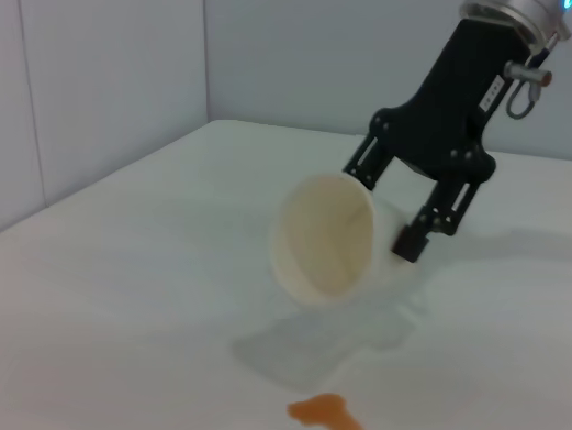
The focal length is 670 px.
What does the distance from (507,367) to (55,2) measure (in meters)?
0.482

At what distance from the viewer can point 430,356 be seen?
42.9 cm

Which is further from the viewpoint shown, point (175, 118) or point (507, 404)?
point (175, 118)

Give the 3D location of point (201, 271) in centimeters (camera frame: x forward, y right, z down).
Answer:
(52.5, -6.6, 4.4)

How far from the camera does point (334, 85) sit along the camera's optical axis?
0.893 metres

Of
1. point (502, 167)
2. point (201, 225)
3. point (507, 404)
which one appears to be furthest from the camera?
point (502, 167)

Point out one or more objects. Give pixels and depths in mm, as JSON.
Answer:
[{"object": "tilted cup", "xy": [325, 240], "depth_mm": 392}]

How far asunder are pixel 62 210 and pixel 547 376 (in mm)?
434

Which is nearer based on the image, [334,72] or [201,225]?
[201,225]

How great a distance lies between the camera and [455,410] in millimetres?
380

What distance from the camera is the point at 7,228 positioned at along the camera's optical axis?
58.3cm

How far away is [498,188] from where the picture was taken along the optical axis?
74.1 cm

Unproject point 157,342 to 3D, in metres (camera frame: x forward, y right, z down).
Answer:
(0.429, -0.082, 0.082)

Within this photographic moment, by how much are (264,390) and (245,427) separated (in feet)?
0.108

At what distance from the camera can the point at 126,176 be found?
715mm

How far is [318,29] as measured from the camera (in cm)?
87.0

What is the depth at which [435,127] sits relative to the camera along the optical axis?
15.26 inches

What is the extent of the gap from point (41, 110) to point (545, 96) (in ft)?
1.901
